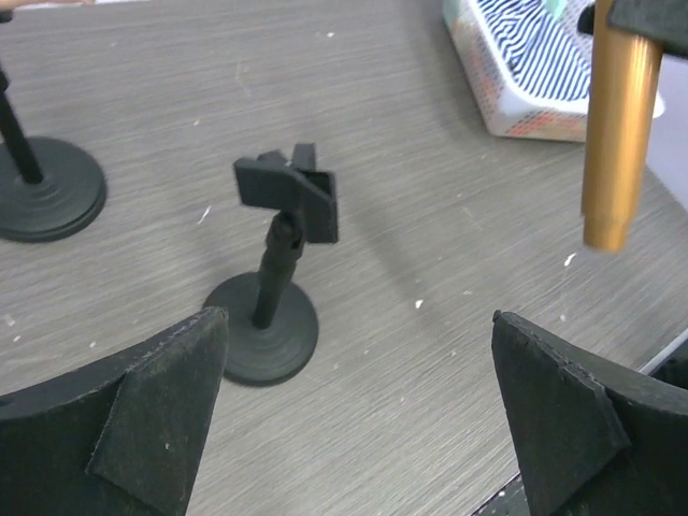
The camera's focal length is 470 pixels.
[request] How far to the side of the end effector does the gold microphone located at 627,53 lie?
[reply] 13.1 cm to the right
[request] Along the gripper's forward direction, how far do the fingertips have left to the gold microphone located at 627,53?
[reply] 14.1 cm
